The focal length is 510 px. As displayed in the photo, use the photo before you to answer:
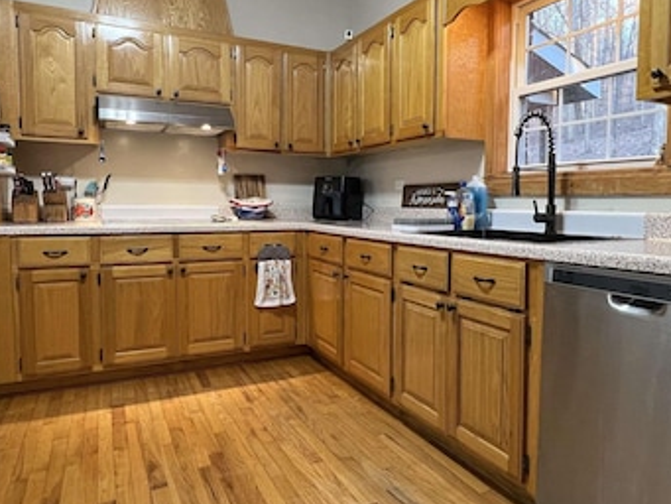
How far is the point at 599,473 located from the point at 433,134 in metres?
1.79

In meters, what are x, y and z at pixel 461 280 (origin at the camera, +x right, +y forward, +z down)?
(0.50, 1.96, 0.11)

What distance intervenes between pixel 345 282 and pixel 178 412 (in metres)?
1.09

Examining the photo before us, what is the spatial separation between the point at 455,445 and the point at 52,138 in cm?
284

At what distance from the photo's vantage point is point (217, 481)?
1.99 m

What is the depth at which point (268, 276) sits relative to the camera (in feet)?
10.9

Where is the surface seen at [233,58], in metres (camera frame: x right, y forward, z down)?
(-0.69, 3.52, -1.35)

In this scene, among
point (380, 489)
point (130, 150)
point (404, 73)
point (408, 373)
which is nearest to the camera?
point (380, 489)

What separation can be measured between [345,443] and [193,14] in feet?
9.69

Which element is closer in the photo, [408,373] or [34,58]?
[408,373]

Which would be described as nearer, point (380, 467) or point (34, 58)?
point (380, 467)

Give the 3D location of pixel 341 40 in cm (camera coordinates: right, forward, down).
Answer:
(7, 415, -176)

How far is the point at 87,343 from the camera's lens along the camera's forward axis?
118 inches

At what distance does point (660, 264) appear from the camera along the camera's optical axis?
48.0 inches

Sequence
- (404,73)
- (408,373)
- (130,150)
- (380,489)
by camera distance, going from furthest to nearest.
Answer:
(130,150), (404,73), (408,373), (380,489)

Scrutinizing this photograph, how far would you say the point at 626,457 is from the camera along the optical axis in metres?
1.34

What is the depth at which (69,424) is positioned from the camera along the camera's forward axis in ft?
8.41

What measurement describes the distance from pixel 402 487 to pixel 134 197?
2.67m

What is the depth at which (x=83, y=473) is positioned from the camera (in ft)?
6.85

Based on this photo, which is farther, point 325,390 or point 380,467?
point 325,390

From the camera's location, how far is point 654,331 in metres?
1.25

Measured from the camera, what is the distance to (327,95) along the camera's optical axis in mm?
3830

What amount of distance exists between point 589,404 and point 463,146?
1801 millimetres
